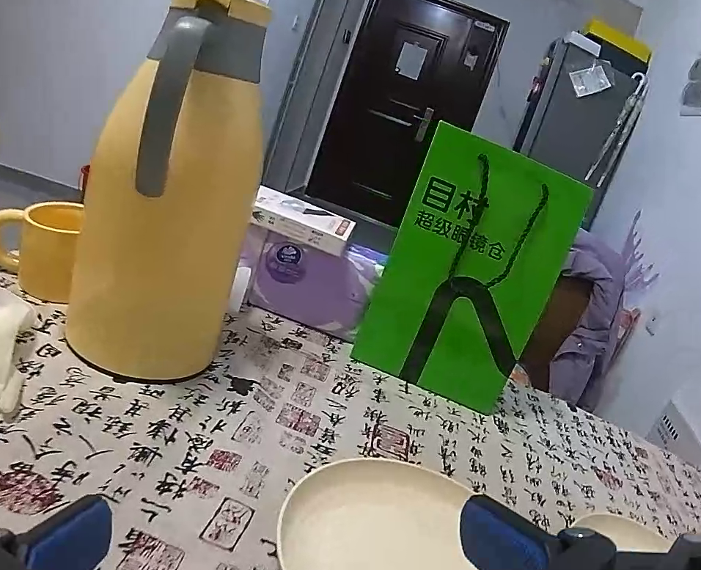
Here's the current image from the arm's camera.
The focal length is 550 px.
The distance between the lens and the green bag at 473,273 is 57.0 cm.
The yellow jug at 165,228 sits 38.8 cm from the camera.
The distance from the camera to point 119,13 is 258.9 cm.
Of point 17,531 and point 416,312, the shallower in depth is point 17,531.
Looking through the camera, point 368,46 is about 467.8 cm away.
